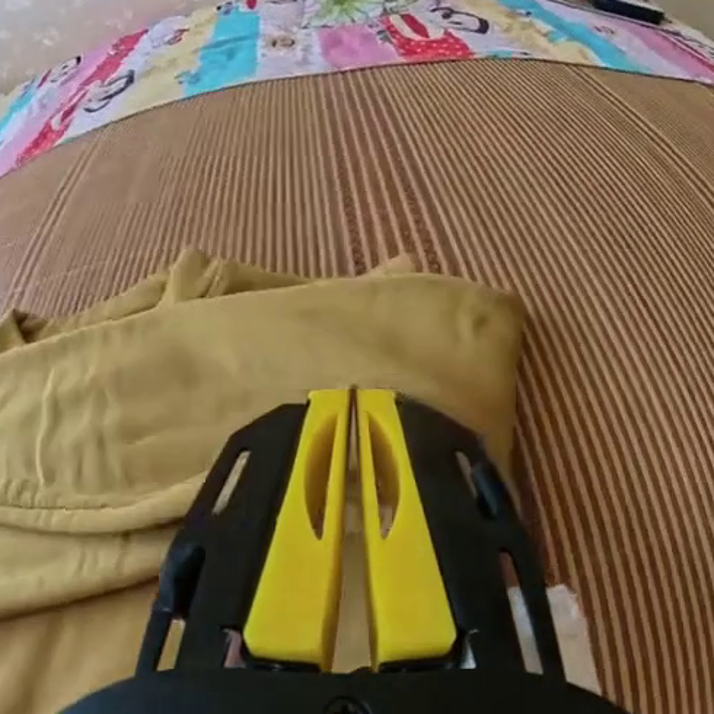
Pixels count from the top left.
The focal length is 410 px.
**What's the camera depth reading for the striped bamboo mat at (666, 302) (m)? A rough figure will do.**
0.27m.

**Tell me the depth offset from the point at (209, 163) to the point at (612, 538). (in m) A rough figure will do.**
-0.23m.

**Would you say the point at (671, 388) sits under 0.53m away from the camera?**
Yes.

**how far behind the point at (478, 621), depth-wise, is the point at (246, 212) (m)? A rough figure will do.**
0.30m.

